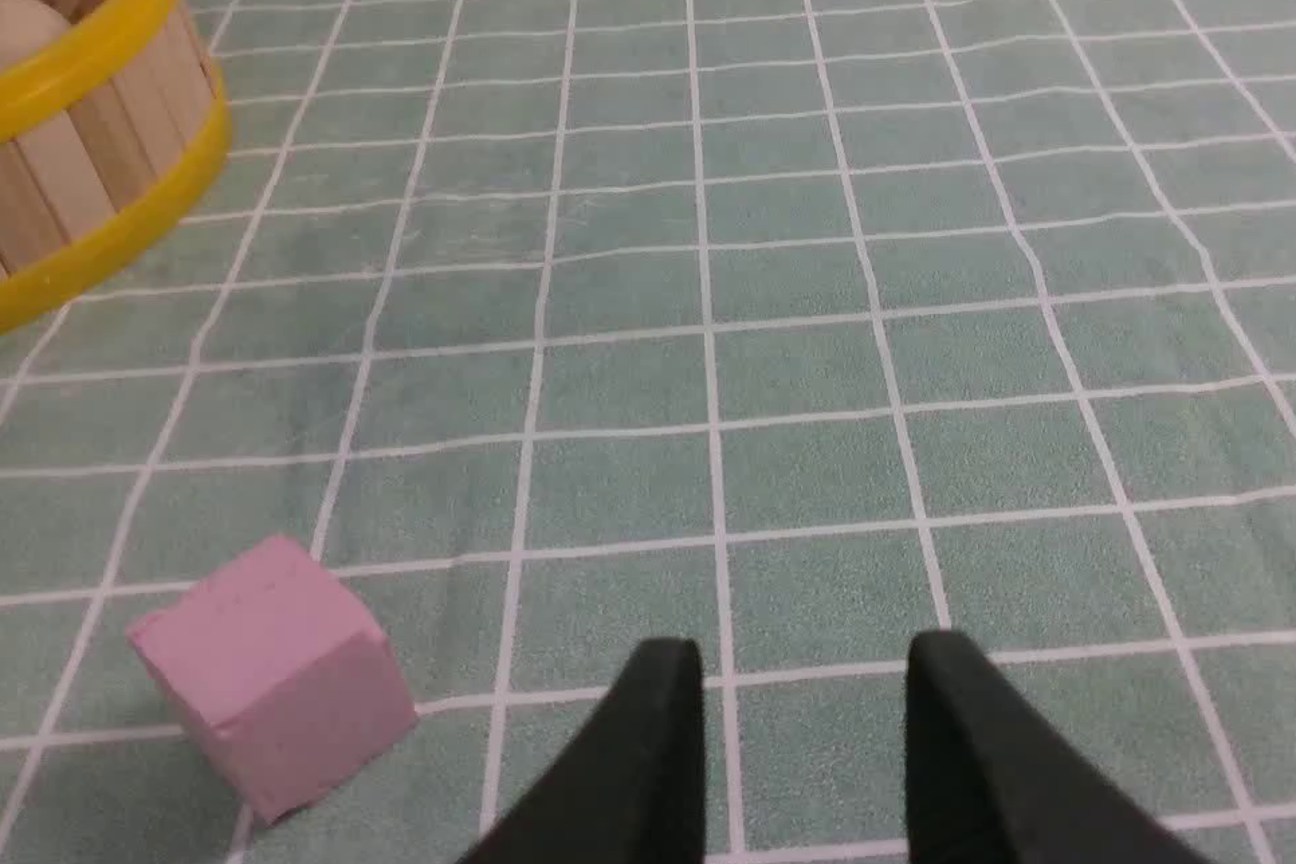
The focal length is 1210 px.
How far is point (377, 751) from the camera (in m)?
0.25
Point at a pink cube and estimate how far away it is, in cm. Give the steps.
Location: (268, 672)
Opposite edges: (212, 572), (352, 776)
Size in pixels = sqrt((352 - 212)^2 + (776 - 572)^2) = 247 px
Actual size ≈ 4.9 cm
Depth = focal length * actual size / size in pixels = 1210 * 4.9 / 247 = 24.0 cm
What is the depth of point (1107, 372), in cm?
32.7
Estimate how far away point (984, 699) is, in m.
0.10
